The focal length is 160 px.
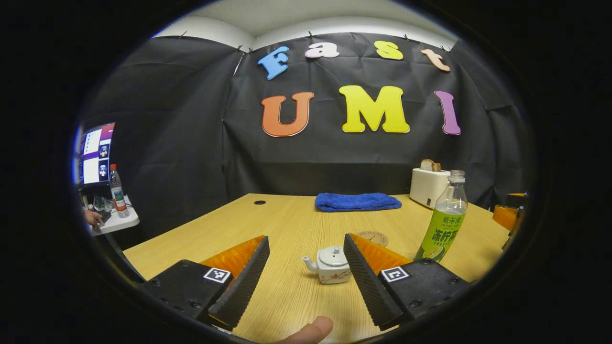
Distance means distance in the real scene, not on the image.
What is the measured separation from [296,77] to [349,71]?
1.002 ft

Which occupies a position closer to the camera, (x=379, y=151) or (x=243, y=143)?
(x=379, y=151)

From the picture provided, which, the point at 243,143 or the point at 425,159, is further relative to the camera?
the point at 243,143

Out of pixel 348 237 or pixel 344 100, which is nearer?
pixel 348 237

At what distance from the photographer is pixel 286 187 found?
0.745 m

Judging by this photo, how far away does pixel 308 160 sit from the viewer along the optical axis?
699mm

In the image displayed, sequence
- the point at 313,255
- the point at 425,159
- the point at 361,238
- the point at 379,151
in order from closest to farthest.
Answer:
the point at 361,238
the point at 313,255
the point at 425,159
the point at 379,151

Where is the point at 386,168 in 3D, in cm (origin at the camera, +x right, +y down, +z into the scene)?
(35.8, -2.9, 61.1)

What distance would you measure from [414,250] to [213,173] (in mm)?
940

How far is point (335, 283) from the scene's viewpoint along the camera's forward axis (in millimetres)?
180

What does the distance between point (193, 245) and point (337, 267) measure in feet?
1.101

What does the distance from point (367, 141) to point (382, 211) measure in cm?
35.1

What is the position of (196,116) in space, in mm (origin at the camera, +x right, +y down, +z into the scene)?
(-594, -360, 625)

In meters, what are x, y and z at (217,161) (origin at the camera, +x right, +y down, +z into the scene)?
(-0.506, -0.088, 0.774)

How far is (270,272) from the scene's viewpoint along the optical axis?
0.712 feet

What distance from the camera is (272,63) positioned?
2.456ft

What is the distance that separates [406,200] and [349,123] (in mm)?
462

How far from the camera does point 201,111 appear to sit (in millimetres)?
641

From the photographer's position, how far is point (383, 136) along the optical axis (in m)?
0.603

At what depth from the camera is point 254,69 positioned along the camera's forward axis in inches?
30.64

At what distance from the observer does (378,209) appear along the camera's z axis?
1.575 feet

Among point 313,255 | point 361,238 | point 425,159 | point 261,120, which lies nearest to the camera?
point 361,238

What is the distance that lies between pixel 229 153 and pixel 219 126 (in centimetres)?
20.4
